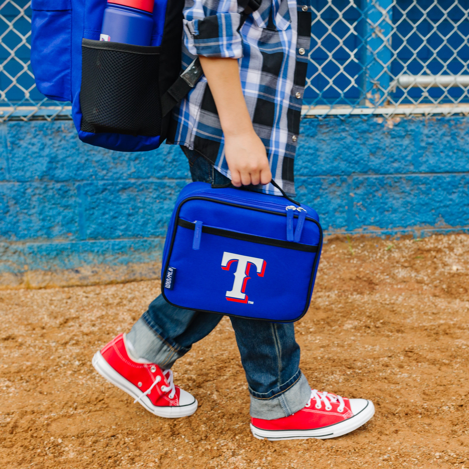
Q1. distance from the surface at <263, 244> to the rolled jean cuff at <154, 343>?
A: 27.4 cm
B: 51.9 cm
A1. A: 27.4 cm

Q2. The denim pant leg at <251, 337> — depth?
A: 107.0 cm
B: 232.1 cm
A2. A: 107.0 cm

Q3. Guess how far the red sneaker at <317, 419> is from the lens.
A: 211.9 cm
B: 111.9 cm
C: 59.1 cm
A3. B: 111.9 cm

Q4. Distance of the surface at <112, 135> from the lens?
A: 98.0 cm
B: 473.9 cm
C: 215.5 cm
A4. A: 98.0 cm

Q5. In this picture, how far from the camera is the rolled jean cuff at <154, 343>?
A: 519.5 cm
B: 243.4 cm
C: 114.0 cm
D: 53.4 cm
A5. C: 114.0 cm

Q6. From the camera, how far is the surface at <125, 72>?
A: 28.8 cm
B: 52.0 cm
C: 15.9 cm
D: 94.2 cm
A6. D: 94.2 cm

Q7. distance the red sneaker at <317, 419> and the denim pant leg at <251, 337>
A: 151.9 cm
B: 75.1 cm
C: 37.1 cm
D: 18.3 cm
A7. D: 18.3 cm

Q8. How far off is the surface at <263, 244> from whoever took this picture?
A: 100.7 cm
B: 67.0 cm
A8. A: 100.7 cm

